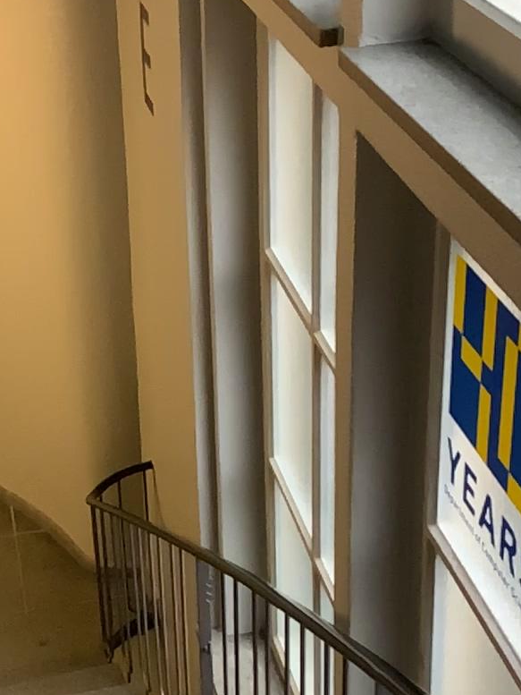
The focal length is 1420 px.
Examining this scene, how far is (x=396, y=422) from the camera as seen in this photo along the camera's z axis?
3.36 meters

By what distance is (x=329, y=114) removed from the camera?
3.18 meters

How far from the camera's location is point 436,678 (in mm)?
3544

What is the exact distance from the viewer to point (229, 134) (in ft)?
15.6

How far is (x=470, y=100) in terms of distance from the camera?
2653mm

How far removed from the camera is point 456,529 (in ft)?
10.3

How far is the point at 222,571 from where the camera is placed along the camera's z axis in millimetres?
4402

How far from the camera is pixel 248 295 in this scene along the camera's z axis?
4.79 metres
